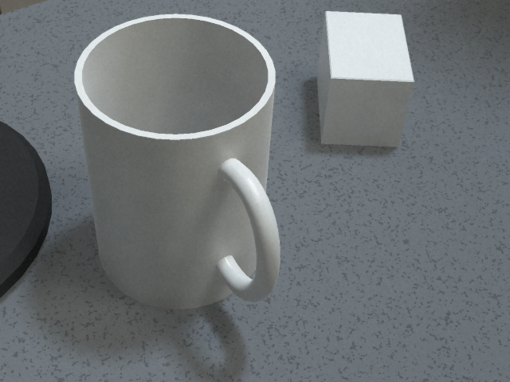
Operator: From where the camera stands, is the mug at (182, 180) or the point at (5, 145) closer?
Robot: The mug at (182, 180).
Operator: How much more depth does the point at (79, 52) have than the block at (363, 79)?
Robot: 0.084 m.
Operator: Can you tell me which is farther away, the point at (162, 255) or the point at (64, 91)?
Robot: The point at (64, 91).
